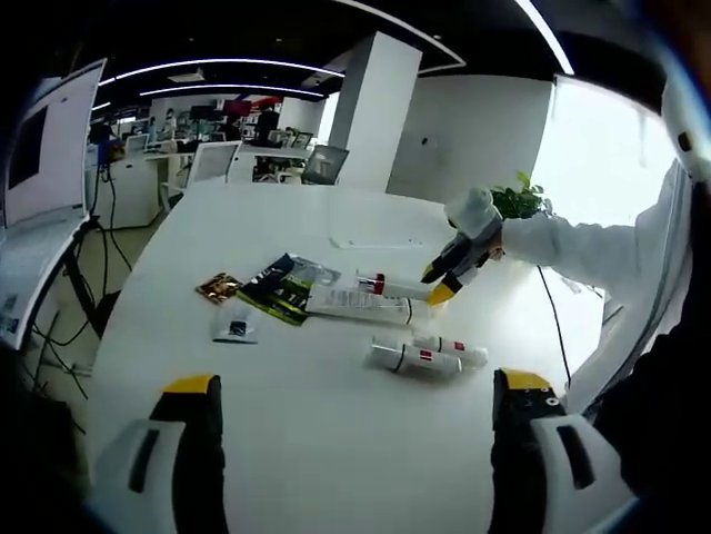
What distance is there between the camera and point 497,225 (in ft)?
1.002

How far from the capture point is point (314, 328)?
30.3 centimetres

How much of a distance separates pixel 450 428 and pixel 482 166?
2963mm

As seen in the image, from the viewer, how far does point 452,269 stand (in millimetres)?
342

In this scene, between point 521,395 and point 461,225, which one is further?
point 461,225

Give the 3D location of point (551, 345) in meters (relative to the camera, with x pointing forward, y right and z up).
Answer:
(0.362, 0.424, -0.173)

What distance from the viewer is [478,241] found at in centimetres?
31.7

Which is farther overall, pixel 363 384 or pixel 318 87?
pixel 318 87

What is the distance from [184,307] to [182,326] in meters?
0.038

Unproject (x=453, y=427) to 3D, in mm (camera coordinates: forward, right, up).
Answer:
(204, 108, -184)

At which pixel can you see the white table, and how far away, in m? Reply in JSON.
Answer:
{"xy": [333, 445], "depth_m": 0.173}

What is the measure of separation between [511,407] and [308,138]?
3.885 meters

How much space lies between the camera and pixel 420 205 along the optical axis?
1.147 metres

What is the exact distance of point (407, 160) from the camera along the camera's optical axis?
11.414 feet

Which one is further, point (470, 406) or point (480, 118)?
point (480, 118)

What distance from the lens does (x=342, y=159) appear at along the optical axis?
1.989 m

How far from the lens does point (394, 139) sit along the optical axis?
271.7 cm

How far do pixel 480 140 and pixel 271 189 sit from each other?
107.70 inches
